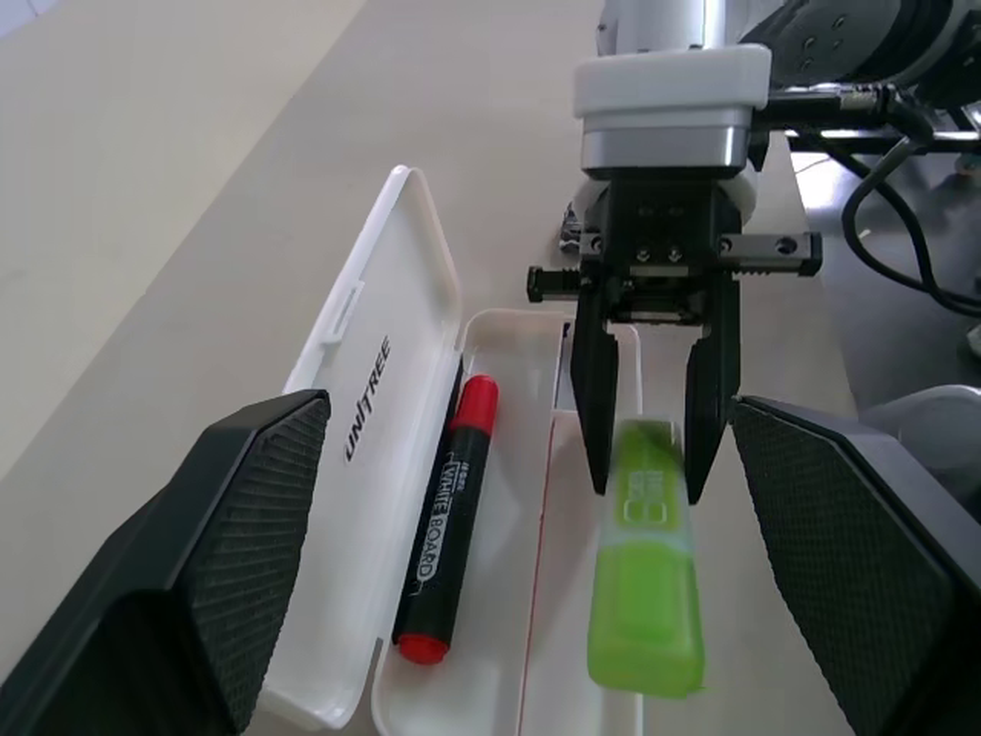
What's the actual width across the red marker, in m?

0.019

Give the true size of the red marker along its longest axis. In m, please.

0.108

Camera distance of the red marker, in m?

0.209

